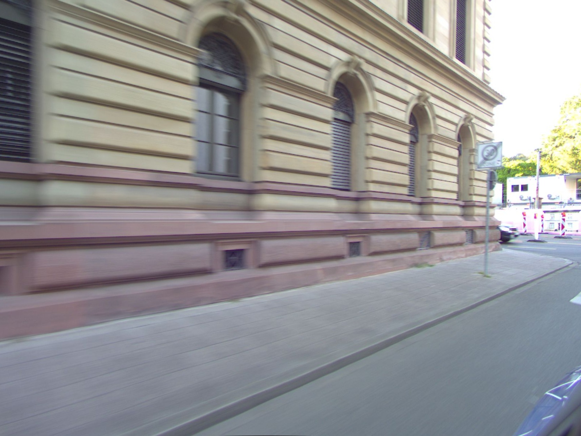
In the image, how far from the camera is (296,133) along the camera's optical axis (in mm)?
6855

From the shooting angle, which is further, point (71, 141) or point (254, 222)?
point (254, 222)

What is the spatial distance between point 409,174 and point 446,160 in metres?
2.44

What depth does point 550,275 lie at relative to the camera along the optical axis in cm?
949

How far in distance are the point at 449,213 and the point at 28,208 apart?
1112 cm

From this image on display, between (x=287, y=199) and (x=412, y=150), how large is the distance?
233 inches

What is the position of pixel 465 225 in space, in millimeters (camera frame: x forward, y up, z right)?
(12210, -226, 5709)

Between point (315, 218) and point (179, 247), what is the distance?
289 cm

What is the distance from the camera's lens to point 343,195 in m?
8.43

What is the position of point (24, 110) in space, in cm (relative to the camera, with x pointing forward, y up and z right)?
(426, 128, -330)

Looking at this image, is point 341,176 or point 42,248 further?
point 341,176

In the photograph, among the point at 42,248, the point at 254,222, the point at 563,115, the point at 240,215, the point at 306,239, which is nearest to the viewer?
the point at 42,248

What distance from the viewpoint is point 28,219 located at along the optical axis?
399 centimetres

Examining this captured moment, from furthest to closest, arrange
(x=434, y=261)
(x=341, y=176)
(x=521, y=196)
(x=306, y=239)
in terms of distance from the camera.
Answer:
(x=521, y=196)
(x=434, y=261)
(x=341, y=176)
(x=306, y=239)

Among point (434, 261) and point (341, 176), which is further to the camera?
point (434, 261)

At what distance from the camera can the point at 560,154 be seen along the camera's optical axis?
52671mm

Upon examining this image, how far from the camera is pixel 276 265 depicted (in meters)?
6.35

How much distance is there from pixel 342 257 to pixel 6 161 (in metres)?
5.92

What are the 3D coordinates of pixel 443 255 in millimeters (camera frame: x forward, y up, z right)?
(10798, -1036, 4427)

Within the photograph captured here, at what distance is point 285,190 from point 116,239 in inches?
123

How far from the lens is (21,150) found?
13.9 ft

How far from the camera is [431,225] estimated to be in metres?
10.5

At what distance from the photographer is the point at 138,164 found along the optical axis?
475 centimetres
